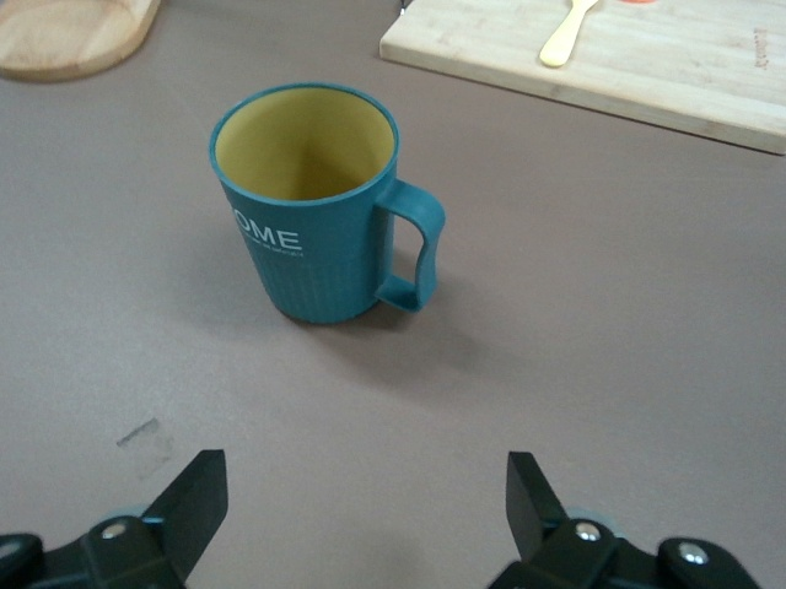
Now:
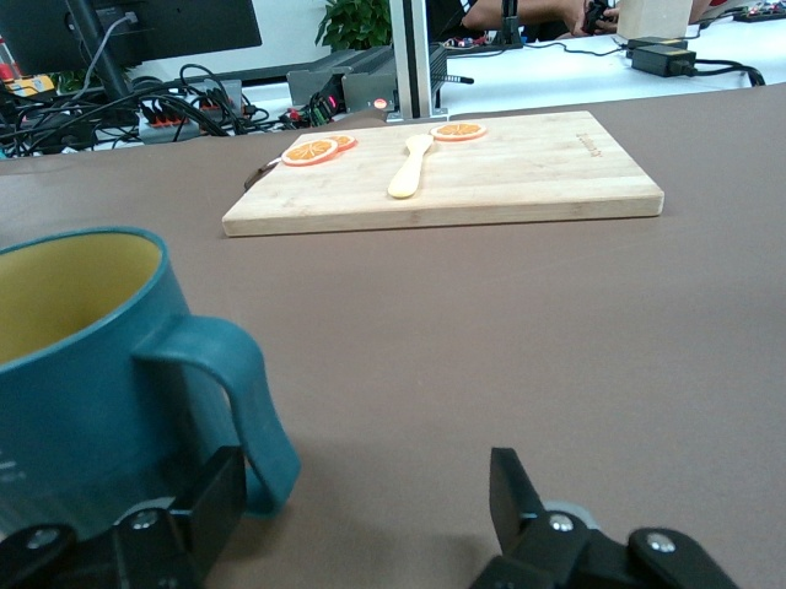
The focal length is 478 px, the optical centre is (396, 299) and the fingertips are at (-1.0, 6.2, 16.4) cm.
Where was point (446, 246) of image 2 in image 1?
[575, 129]
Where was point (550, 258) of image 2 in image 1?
[662, 171]
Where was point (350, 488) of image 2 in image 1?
[457, 308]
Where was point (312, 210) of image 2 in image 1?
[464, 55]
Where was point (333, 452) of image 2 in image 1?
[449, 279]
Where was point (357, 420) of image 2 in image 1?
[469, 262]
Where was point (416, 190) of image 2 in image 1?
[566, 61]
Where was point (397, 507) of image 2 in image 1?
[486, 329]
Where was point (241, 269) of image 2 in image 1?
[391, 99]
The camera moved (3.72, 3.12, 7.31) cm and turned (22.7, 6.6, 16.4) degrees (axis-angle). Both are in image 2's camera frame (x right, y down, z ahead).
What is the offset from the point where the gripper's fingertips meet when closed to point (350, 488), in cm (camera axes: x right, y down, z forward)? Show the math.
In image 1: (457, 308)
Lens distortion: small
Corrected for the turn = (457, 308) rotated by (-22.7, -6.6, -16.4) degrees = (433, 494)
Disparity in x = 433 - 350 = 83 px
Pixels from centre = 433 - 396 = 37 px
Depth = (focal length * move right - pixels from centre * move ahead) / disparity = (478 * 3.72 - 37 * 7.31) / 83 = (1778.16 - 270.47) / 83 = 1507.69 / 83 = 18.2 cm
Right of the camera = (x - centre x) * depth / focal length = (350 - 396) * 18.2 / 478 = -1.8 cm
Down from the camera = (y - centre y) * depth / focal length = (488 - 299) * 18.2 / 478 = 7.2 cm
Offset = (right, down, depth) - fingertips = (-1.8, 7.2, 18.2) - (-1.0, 6.2, 16.4) = (-0.8, 1.0, 1.8) cm
Would the fingertips close on that exact spot? no
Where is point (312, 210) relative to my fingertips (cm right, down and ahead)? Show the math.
In image 1: (464, 55)
Lens distortion: small
Corrected for the turn = (464, 55) rotated by (-22.7, -6.6, -16.4) degrees = (366, 260)
Disparity in x = 366 - 312 = 54 px
Pixels from centre = 366 - 396 = -30 px
Depth = (focal length * move right - pixels from centre * move ahead) / disparity = (478 * 3.72 - (-30) * 7.31) / 54 = (1778.16 - (-219.3)) / 54 = 1997.46 / 54 = 37.0 cm
Right of the camera = (x - centre x) * depth / focal length = (312 - 396) * 37.0 / 478 = -6.5 cm
Down from the camera = (y - centre y) * depth / focal length = (210 - 299) * 37.0 / 478 = -6.9 cm
Offset = (right, down, depth) - fingertips = (-6.5, -6.9, 37.0) - (-1.0, 6.2, 16.4) = (-5.5, -13.1, 20.6) cm
Would the fingertips close on that exact spot? no
